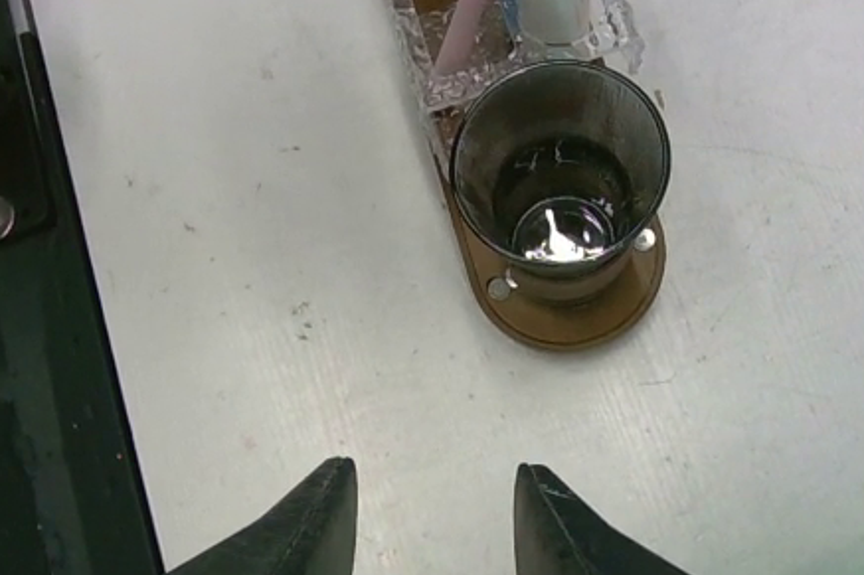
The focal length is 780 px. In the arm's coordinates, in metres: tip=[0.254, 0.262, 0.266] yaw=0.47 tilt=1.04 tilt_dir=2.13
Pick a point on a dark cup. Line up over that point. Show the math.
Dark cup: pixel (562, 149)
Going straight down, the gripper lands at: (516, 502)
Offset right in the picture: about 0.027 m
Offset up in the picture: about 0.149 m
Picture right, in the arm's axes = (cos(yaw), sin(yaw)) = (cos(0.47), sin(0.47)) = (0.892, 0.453)
Picture up, in the arm's axes = (-sin(yaw), cos(yaw)) = (-0.453, 0.892)
Move = offset right * picture right + offset up * picture up = 0.027 * (0.892, 0.453) + 0.149 * (-0.453, 0.892) = (-0.043, 0.145) m
Goal = tip + move = (0.254, 0.262) + (-0.043, 0.145) = (0.211, 0.407) m
Distance to move = sqrt((-0.043)^2 + 0.145^2) = 0.151 m
Lined up already (within 0.02 m)? 0.151 >= 0.02, so no
